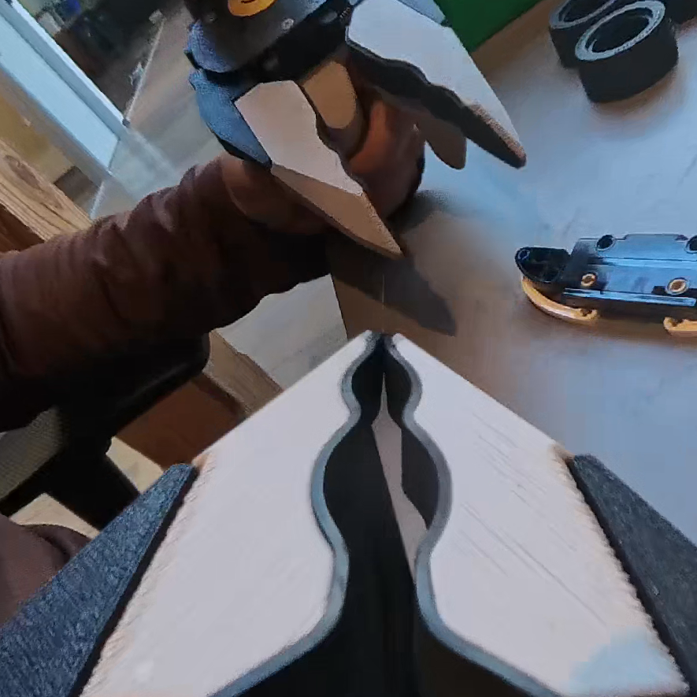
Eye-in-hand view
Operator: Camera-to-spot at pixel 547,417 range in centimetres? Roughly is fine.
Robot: It's about 21 cm away.
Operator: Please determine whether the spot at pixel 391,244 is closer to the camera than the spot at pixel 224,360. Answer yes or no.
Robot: Yes.
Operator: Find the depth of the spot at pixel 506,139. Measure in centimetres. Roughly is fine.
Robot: Roughly 22 cm.
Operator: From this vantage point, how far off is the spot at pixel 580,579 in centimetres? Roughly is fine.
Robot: About 7 cm.
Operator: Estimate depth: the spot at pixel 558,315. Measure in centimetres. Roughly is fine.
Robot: It's about 23 cm away.
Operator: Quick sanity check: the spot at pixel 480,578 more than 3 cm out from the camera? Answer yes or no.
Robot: Yes.
